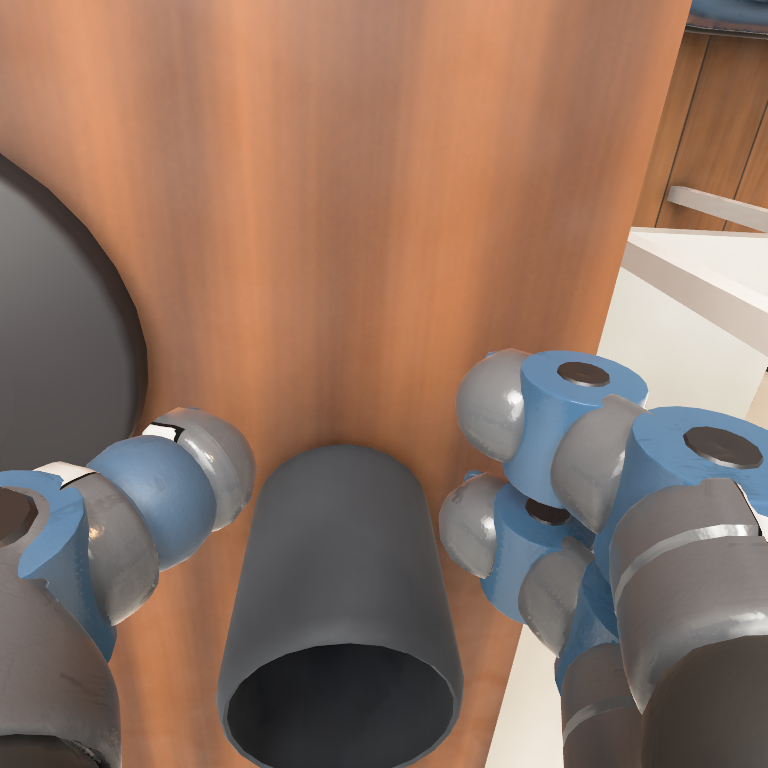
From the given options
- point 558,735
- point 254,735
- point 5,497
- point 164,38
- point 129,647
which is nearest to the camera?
point 5,497

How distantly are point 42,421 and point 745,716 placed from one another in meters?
0.180

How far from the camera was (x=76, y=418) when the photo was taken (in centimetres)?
16.7

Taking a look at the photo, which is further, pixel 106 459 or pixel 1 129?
pixel 1 129

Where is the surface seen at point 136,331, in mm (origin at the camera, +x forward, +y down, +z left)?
(168, -16, 77)

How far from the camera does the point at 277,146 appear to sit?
0.150m

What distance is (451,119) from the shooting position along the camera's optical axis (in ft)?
0.492

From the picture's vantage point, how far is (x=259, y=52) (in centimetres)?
13.9

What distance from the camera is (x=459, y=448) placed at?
0.203 metres

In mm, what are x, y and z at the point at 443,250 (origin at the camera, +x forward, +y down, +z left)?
(167, -41, -18)

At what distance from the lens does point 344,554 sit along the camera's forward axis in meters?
0.150

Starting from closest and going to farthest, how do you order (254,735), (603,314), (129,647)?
(254,735), (603,314), (129,647)

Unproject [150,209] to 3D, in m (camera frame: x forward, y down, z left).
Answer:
(0.156, -0.050, 0.067)

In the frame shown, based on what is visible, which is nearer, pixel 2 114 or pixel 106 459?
pixel 106 459

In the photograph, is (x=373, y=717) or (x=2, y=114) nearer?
(x=2, y=114)

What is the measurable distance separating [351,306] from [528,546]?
0.099m

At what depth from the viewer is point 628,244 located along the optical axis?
1.646 ft

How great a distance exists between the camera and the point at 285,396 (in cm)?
18.8

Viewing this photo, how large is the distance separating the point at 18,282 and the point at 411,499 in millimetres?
134

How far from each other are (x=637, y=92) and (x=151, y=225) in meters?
0.143

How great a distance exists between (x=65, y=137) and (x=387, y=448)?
13.8 cm

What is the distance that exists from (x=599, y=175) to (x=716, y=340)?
630 mm

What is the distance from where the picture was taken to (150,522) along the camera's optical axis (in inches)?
3.36
